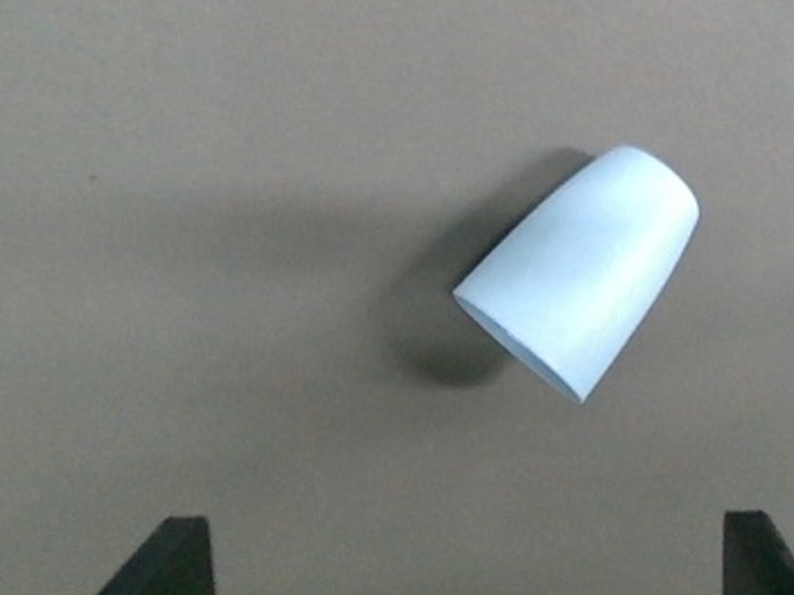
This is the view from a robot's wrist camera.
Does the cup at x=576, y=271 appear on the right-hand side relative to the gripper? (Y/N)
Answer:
Y
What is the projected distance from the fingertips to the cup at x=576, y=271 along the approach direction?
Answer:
roughly 213 mm
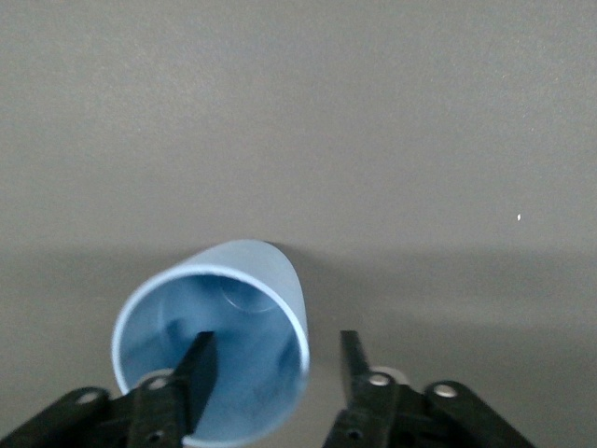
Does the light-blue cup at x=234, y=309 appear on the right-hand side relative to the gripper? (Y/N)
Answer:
N
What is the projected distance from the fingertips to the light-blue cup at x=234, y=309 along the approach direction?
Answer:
roughly 72 mm
